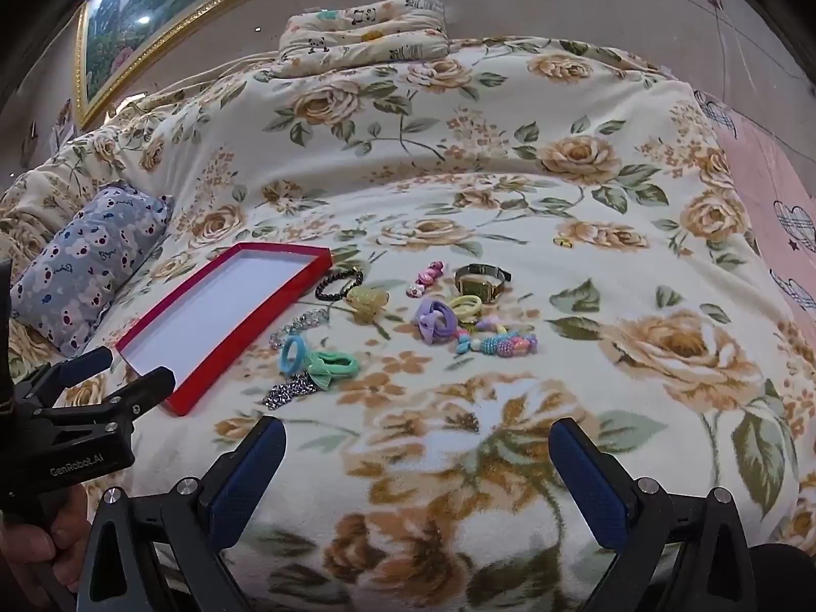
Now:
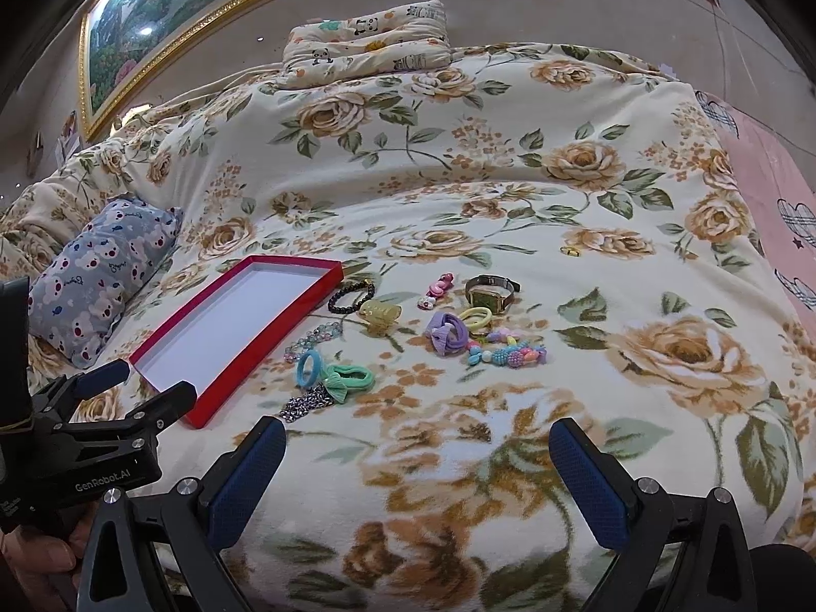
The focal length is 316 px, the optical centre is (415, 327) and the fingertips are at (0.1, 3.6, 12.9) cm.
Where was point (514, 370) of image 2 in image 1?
[503, 359]
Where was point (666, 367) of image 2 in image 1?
[661, 360]
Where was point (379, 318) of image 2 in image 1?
[366, 305]
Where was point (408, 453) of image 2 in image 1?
[392, 443]
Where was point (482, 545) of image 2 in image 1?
[469, 540]
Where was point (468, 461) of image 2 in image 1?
[454, 452]
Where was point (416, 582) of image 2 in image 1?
[400, 577]
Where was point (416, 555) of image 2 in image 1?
[399, 550]
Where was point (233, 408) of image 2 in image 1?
[217, 396]
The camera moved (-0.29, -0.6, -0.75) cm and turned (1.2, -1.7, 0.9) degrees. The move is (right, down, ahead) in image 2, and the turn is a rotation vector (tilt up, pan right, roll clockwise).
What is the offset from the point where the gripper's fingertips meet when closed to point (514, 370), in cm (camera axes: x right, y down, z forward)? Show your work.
Match in image 1: (503, 359)
Lens distortion: small
With the camera's turn undone = (503, 359) rotated by (-1.2, 1.7, -0.9) degrees = (514, 365)
Shift in y = 365 - 370 = -5 px, too small to triangulate
Estimated depth ≈ 24.8 cm
Right of the camera ≈ 8.1 cm
Down from the camera ≈ 3.5 cm
Offset = (right, down, depth) - fingertips = (8.1, 3.5, 24.8) - (0.1, 3.6, 12.9) = (8.0, -0.1, 11.9) cm
Between the fingers? no
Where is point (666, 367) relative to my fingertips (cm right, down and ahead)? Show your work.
Match in image 1: (661, 360)
Lens distortion: too large to triangulate
Estimated depth ≈ 20.5 cm
Right of the camera ≈ 21.5 cm
Down from the camera ≈ 3.4 cm
Offset = (right, down, depth) - fingertips = (21.5, 3.4, 20.5) - (0.1, 3.6, 12.9) = (21.4, -0.2, 7.6) cm
Between the fingers? no
